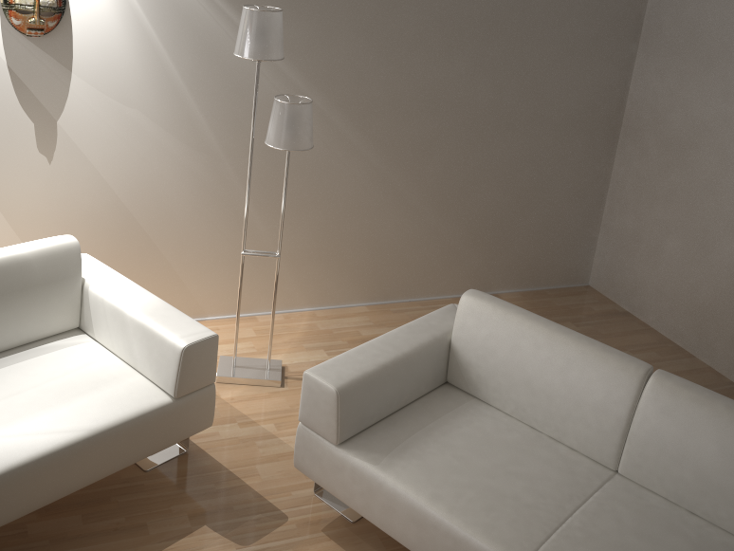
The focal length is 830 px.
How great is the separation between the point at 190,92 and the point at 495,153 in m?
1.77

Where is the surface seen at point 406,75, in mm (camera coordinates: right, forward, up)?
(204, 4177, 1023)

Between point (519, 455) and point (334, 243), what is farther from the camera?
point (334, 243)

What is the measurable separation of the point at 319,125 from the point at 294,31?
0.50 m

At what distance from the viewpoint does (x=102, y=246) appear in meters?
3.90

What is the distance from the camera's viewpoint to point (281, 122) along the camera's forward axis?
3.32 m

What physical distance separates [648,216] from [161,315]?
2.96 meters

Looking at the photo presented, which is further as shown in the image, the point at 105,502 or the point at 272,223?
the point at 272,223

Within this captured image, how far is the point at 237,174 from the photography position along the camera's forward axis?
403 cm

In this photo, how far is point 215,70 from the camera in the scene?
376cm

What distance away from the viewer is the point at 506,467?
283 centimetres

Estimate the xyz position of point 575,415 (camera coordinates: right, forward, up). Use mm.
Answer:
(702, 2941, -465)

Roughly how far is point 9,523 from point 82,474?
0.36 meters

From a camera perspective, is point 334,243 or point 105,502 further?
point 334,243

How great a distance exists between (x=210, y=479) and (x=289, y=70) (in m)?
1.88

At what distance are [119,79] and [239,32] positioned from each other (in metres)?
0.72

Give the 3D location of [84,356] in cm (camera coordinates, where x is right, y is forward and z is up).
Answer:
(-104, 310, -30)

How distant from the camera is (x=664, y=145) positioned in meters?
4.63

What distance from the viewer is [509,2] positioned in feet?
13.9

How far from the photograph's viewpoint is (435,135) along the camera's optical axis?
4.40 metres

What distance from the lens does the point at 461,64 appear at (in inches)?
169

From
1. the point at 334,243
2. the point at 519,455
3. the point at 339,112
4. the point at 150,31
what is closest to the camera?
the point at 519,455

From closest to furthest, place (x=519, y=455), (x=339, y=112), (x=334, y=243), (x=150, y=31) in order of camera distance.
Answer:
(x=519, y=455) → (x=150, y=31) → (x=339, y=112) → (x=334, y=243)
